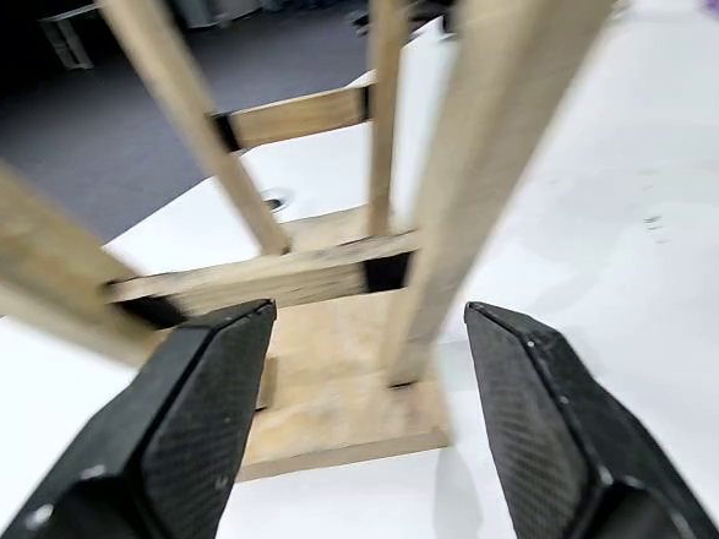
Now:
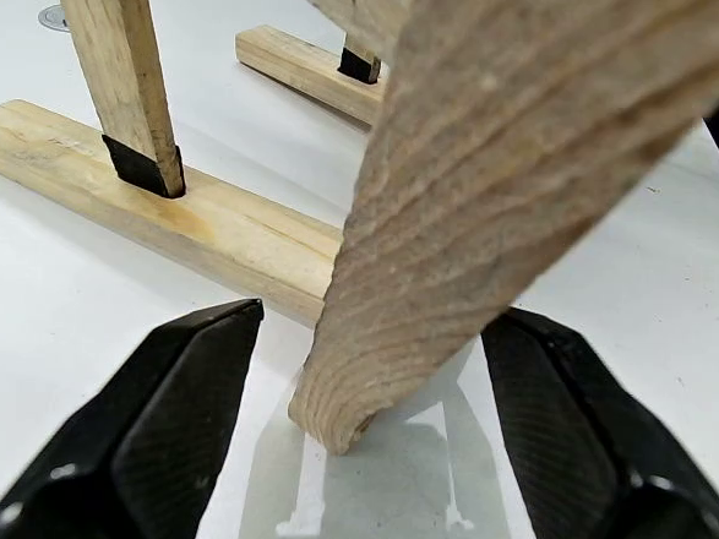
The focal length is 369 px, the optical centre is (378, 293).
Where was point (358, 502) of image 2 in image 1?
out of view
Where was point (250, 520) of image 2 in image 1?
out of view
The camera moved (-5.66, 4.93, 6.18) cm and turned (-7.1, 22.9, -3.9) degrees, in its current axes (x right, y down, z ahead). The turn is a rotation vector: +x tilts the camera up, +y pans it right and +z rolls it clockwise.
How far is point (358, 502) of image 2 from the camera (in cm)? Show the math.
In image 1: out of view, so can't triangulate
Estimated depth ≈ 12.0 cm
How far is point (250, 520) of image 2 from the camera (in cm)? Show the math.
In image 1: out of view, so can't triangulate
Estimated depth ≈ 11.3 cm
